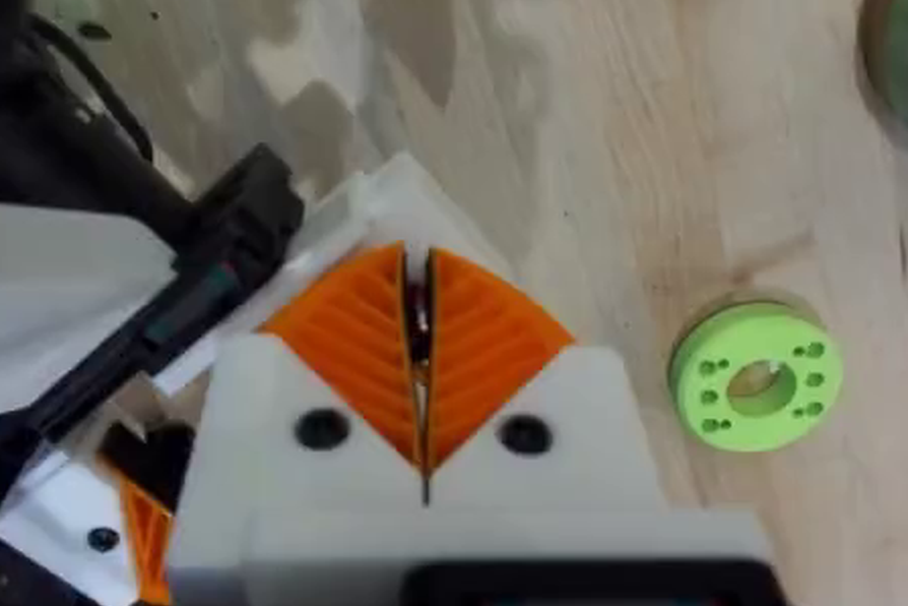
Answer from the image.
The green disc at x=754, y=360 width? 92 mm
